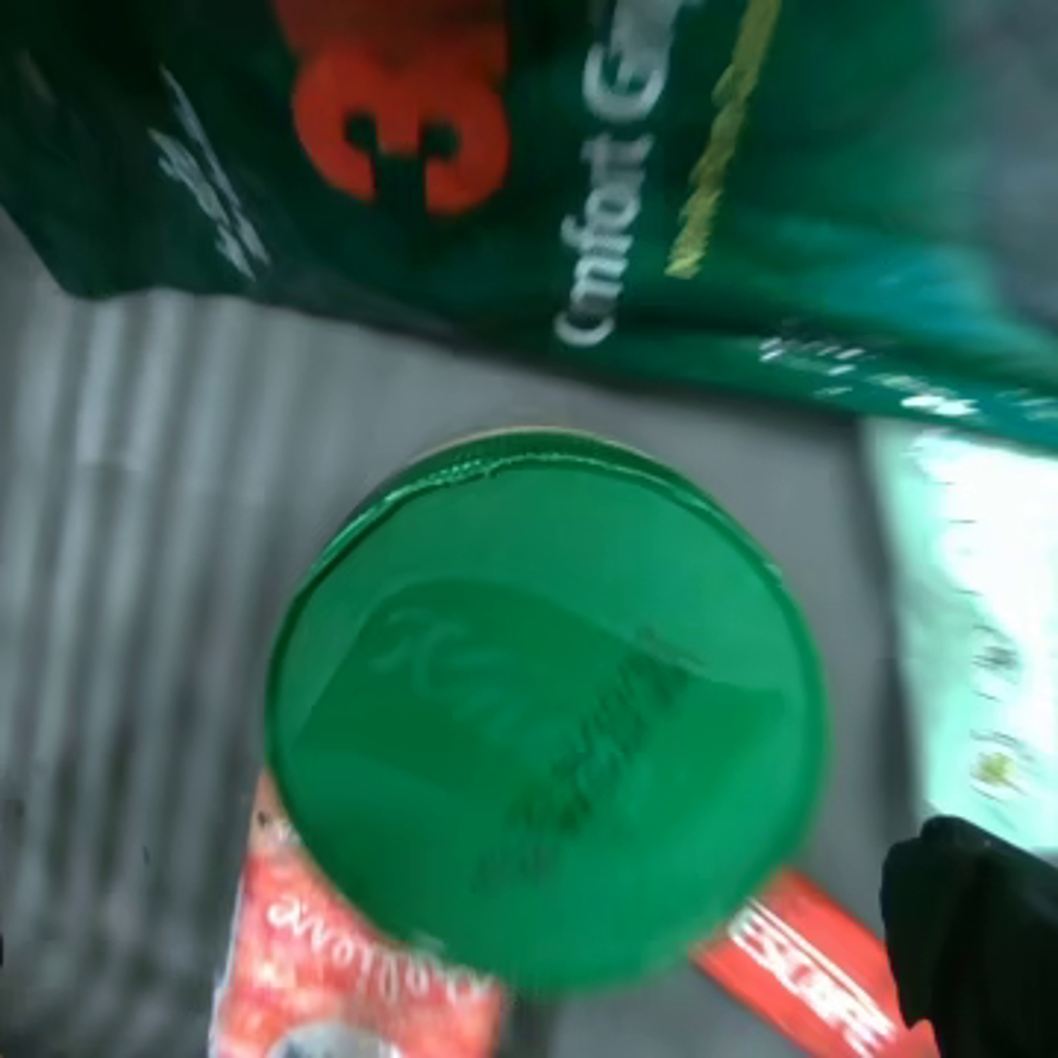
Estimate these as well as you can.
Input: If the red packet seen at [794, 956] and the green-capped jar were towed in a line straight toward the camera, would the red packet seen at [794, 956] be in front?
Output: no
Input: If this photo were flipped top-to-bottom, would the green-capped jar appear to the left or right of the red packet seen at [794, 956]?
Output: left
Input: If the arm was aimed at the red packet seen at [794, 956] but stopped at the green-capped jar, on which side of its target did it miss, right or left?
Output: left
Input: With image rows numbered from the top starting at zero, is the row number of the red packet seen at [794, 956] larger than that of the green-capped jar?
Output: yes
